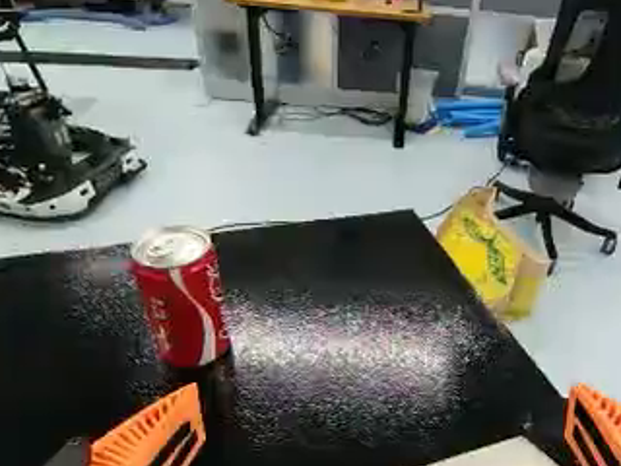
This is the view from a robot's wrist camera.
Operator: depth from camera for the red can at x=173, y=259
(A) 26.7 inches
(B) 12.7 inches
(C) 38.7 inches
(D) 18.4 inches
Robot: (B)
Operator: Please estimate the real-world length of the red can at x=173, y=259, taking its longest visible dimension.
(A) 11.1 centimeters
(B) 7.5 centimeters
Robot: (A)
